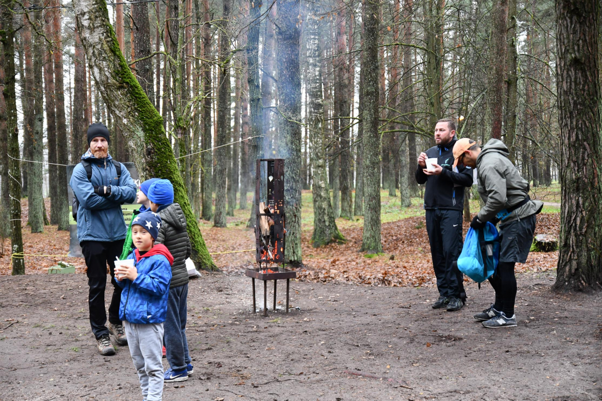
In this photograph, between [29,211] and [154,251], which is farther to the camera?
[29,211]

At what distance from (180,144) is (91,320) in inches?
271

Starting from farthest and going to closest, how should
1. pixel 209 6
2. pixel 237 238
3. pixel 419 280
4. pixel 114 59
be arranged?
pixel 209 6 > pixel 237 238 > pixel 419 280 > pixel 114 59

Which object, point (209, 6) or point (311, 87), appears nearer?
point (311, 87)

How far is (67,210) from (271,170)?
47.5ft

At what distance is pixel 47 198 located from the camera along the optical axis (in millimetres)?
34094

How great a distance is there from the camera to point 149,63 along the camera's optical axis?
11.8m

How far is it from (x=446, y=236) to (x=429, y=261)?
228 inches

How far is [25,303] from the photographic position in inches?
261

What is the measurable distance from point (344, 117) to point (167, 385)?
10.5 meters

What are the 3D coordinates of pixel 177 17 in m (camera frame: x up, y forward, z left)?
(4.48, 11.37, 3.02)

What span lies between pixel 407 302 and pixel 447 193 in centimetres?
179

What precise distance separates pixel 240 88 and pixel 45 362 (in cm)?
891

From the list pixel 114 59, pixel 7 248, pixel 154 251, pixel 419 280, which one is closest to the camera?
pixel 154 251

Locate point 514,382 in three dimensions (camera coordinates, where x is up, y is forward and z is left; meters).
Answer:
(-1.36, 3.48, -1.60)

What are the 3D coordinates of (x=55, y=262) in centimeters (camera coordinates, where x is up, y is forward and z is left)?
(-155, 1156, 610)

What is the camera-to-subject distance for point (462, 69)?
48.2ft

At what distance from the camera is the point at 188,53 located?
19547 mm

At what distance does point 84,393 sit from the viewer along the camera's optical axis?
348 cm

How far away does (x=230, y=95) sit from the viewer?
22891mm

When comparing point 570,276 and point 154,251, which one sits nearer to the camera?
point 154,251

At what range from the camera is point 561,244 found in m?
5.72

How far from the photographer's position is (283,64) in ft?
32.7
